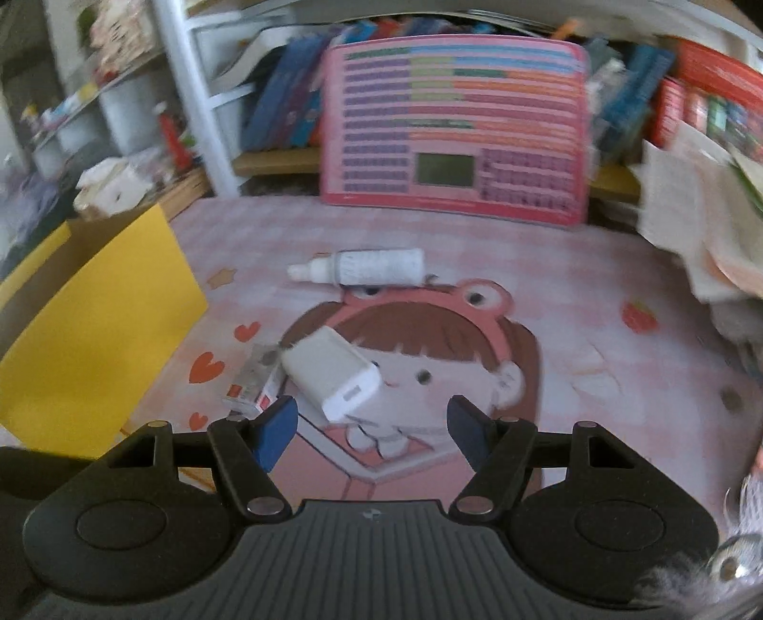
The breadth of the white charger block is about 59 millimetres.
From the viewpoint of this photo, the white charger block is 219 millimetres away.
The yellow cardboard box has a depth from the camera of 210 millimetres.
